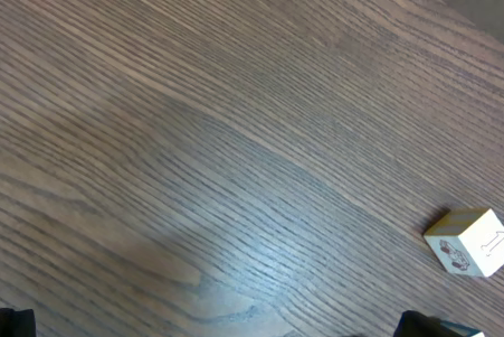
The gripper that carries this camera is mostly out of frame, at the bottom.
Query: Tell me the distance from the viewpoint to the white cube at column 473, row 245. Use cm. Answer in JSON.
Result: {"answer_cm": 21.3}
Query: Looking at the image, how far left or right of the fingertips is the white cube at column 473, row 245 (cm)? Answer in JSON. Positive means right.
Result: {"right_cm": 16.2}
